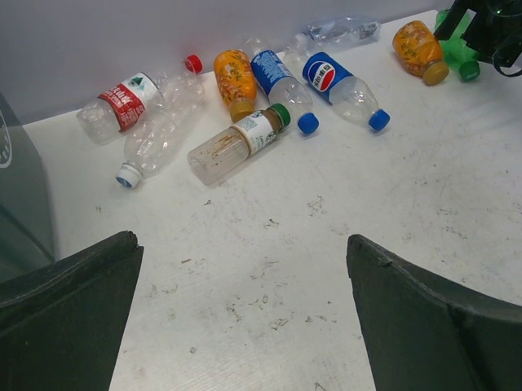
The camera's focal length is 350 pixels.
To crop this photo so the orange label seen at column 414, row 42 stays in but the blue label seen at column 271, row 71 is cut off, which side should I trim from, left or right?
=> Left.
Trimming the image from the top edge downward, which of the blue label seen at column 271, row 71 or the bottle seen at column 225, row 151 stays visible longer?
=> The bottle.
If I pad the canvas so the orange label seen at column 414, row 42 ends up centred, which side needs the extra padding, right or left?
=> Right.
